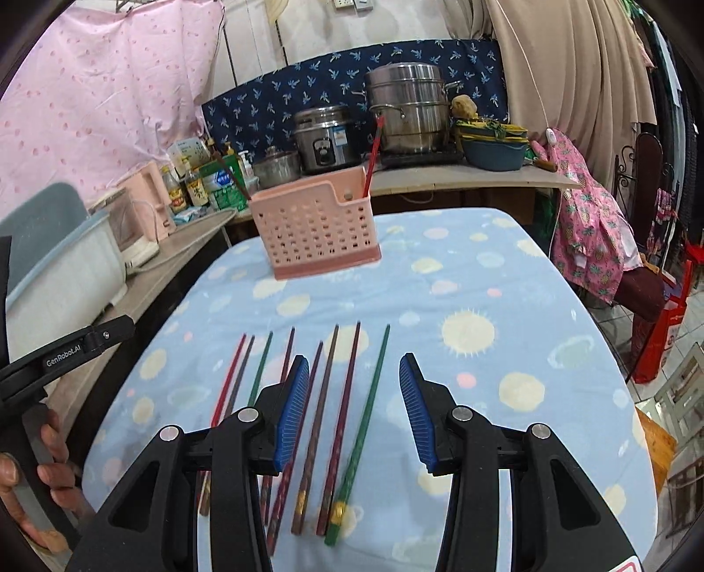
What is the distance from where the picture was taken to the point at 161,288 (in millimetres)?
438

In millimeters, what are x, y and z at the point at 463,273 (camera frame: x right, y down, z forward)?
(157, -32, 368)

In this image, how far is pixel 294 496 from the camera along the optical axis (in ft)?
0.586

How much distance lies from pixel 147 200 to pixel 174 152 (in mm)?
502

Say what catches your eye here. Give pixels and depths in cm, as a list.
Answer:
- pink perforated basket (317,229): 40.6 cm

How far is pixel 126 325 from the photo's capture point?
16.2 cm

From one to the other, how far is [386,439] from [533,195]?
88.8cm

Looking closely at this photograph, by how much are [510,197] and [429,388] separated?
874mm

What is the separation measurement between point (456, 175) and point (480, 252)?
41.4 centimetres

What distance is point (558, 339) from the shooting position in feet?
0.783

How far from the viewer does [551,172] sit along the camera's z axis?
0.671 m

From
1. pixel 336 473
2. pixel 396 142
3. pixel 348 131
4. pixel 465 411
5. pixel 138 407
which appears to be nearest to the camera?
pixel 465 411

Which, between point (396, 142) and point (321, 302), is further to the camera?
point (396, 142)

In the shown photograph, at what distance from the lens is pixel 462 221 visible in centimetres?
50.6

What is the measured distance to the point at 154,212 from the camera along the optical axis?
63.6 centimetres

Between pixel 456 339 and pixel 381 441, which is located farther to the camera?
pixel 456 339

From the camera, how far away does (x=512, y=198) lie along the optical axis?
0.734 metres

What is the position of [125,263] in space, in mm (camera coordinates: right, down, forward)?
(-558, -79, 490)
